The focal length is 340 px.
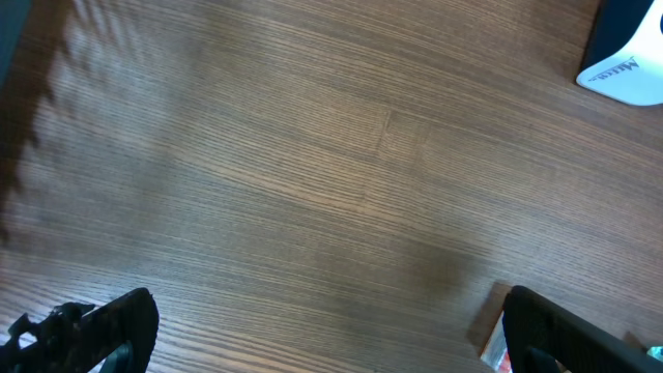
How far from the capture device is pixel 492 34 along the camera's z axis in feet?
1.006

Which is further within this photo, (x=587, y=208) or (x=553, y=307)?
(x=587, y=208)

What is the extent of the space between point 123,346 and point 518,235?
12.84 inches

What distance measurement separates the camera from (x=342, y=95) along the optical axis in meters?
0.289

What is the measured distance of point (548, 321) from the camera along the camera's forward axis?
78 mm

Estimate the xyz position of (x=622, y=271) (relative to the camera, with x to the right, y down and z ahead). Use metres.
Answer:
(0.288, 0.084, 0.330)

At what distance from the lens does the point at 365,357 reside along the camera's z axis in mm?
297

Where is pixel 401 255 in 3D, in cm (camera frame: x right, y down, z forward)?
(6.2, 6.0, 29.9)

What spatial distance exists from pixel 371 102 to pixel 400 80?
0.033 meters

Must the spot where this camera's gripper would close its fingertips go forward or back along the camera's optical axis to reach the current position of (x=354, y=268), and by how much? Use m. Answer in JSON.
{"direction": "forward", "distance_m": 0.198}

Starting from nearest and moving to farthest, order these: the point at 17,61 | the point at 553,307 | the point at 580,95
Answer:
the point at 553,307, the point at 17,61, the point at 580,95

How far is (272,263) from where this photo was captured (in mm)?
284

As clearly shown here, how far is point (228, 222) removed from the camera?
10.97 inches

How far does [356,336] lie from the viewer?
29.5 cm

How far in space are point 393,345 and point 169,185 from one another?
0.777 ft

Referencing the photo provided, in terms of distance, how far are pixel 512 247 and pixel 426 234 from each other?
86mm

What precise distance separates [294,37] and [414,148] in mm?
140

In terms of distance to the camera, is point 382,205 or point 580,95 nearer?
point 382,205

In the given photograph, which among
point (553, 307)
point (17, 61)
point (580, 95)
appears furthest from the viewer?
point (580, 95)

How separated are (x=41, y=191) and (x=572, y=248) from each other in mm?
466

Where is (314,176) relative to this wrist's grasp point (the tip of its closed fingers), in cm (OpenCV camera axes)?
(-1.4, -4.3, 19.2)

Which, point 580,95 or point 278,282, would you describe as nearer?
point 278,282

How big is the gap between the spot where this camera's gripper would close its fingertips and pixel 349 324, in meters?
0.217

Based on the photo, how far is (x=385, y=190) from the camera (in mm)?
296

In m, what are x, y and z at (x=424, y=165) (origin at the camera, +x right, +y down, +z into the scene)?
(0.082, -0.020, 0.300)

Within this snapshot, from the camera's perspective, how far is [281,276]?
285mm

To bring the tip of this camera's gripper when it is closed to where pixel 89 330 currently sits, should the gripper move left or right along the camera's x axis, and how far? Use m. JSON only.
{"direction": "left", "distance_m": 0.049}
